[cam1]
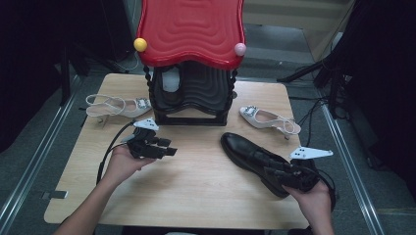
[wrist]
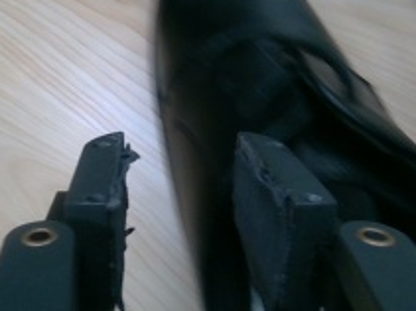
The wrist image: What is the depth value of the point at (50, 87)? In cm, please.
26.0
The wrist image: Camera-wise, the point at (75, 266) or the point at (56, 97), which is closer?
point at (75, 266)
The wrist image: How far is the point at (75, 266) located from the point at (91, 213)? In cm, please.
1.1
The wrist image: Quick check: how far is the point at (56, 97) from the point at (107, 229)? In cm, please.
20.4
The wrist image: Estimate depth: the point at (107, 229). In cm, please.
7.3
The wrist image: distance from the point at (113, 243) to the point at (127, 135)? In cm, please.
17.0
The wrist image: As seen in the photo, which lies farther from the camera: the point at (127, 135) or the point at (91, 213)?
point at (127, 135)
